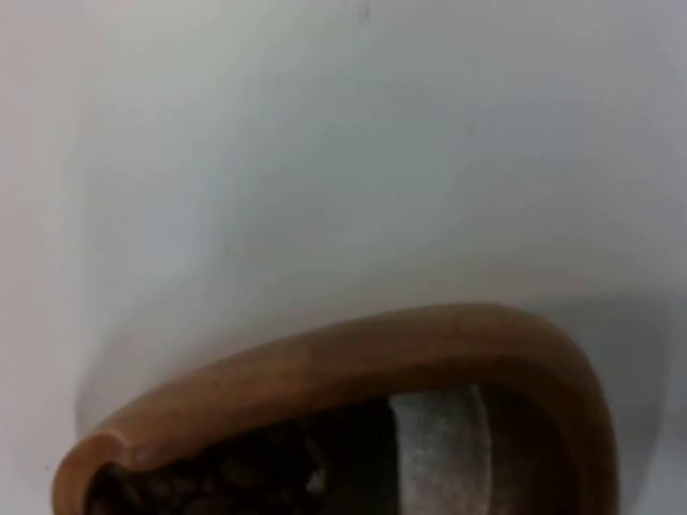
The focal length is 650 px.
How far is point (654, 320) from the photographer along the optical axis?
11.9cm

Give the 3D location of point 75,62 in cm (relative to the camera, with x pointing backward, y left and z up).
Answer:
(-11.0, 4.4, 3.5)

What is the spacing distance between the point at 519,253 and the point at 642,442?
0.045 meters

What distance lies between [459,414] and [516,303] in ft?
0.079

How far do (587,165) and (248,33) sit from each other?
6.1cm

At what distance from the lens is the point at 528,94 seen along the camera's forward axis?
110 millimetres

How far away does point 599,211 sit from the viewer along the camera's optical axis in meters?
0.115

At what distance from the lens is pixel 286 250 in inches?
4.61

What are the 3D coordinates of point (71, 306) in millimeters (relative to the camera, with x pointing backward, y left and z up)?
(-120, 49, -5)

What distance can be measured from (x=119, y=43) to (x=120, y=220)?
0.097 feet

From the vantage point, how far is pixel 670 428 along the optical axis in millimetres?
124

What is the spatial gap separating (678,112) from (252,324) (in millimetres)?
82

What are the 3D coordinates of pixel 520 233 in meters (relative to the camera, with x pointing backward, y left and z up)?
(-0.116, -0.031, 0.008)

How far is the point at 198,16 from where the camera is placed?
4.24 inches

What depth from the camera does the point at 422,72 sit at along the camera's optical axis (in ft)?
0.359

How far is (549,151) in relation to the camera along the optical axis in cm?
11.2

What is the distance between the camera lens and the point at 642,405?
0.405ft

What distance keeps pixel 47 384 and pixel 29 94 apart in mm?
52
